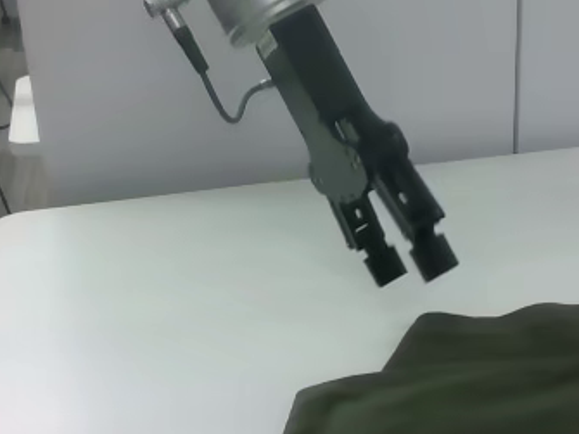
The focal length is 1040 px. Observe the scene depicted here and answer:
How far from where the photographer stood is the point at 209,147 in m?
0.882

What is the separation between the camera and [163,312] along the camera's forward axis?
65.5 cm

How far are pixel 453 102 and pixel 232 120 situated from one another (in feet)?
0.621

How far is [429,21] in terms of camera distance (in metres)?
0.865

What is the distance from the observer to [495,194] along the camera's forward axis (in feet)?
2.648

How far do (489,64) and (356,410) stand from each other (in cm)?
46.1

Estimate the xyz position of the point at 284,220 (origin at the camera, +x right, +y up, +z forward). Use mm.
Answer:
(-4, -3, 791)

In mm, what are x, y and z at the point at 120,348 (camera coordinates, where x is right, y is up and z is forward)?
(-100, -77, 614)

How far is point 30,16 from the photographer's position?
0.820 meters

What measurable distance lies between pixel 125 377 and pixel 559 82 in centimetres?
50.0

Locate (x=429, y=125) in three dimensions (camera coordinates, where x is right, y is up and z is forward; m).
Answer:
(0.120, 0.078, 0.900)

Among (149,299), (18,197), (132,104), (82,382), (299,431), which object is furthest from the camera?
(18,197)

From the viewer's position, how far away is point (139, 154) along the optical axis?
877mm

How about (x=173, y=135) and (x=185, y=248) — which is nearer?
(x=185, y=248)

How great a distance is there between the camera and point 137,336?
627mm

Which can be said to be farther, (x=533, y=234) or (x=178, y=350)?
(x=533, y=234)

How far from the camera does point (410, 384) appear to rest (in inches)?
20.66

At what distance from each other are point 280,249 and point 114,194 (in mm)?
213

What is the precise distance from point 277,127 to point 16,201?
1818 millimetres

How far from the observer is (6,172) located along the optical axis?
278.8 cm

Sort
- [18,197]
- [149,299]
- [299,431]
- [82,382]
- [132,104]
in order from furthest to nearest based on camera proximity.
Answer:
[18,197], [132,104], [149,299], [82,382], [299,431]

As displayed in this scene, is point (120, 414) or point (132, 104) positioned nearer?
point (120, 414)

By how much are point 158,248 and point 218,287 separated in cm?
9.0
